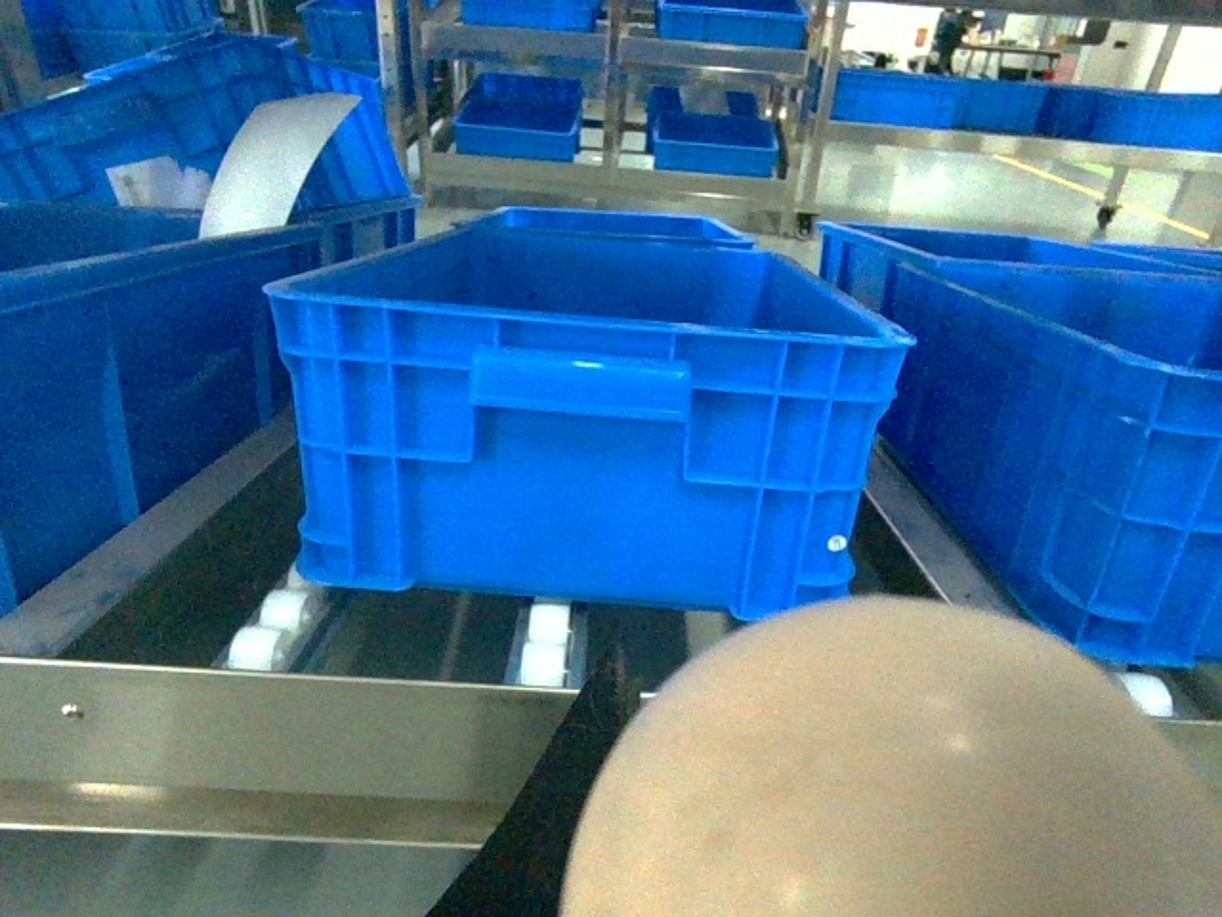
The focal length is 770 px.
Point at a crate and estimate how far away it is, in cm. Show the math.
Location: (537, 419)
Endpoints: (294, 397), (870, 442)
Size in the image = √((870 − 294)² + (442 − 397)²) = 578 px
Real size ≈ 29.0 cm
Distance from the camera = focal length × real size ÷ size in the image = 770 × 29.0 ÷ 578 = 38.6 cm
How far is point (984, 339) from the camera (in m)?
0.54
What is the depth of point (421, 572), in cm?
42.2
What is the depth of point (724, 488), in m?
0.39
